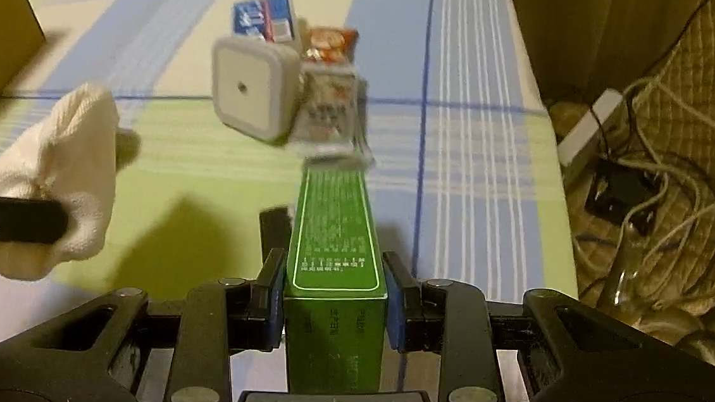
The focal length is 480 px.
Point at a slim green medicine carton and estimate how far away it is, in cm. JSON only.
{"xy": [336, 295], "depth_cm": 11.3}
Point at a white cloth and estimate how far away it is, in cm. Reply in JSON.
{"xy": [66, 157], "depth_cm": 17.9}
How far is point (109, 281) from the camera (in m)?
0.263
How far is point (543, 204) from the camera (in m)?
0.270
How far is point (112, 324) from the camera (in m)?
0.075
